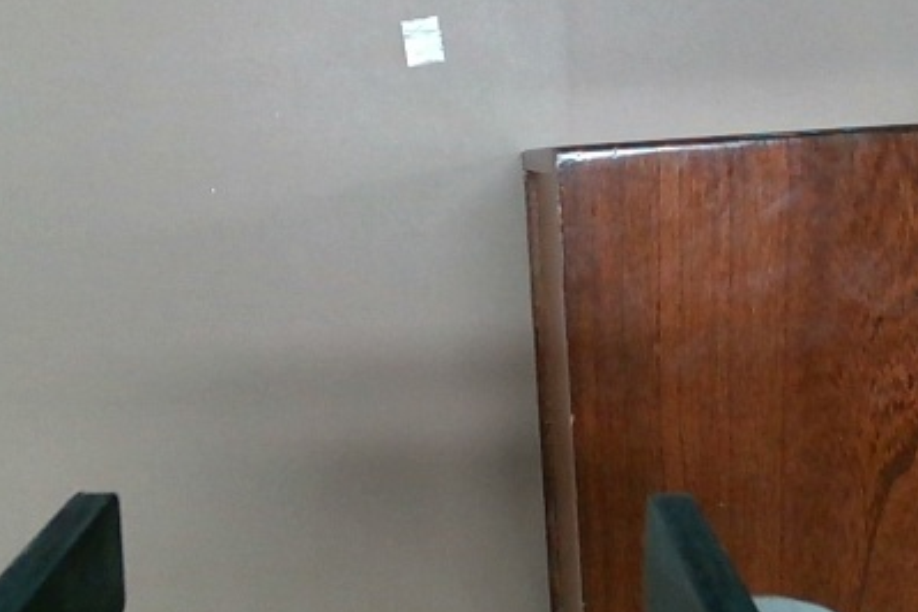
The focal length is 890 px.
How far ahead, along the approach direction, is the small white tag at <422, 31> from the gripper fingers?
0.421 metres

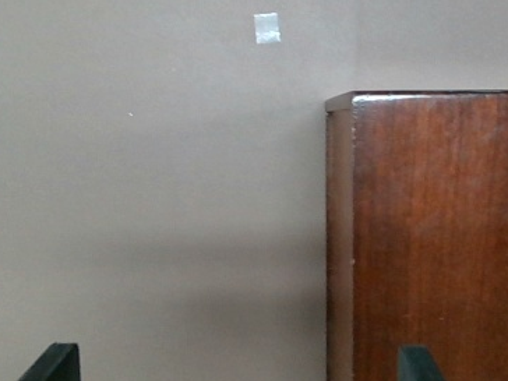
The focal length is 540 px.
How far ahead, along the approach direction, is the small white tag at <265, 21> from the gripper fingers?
0.405 metres

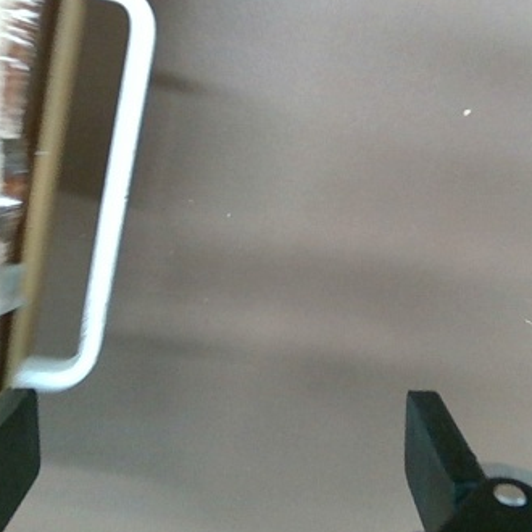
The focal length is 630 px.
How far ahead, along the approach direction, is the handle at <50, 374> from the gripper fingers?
0.090 metres

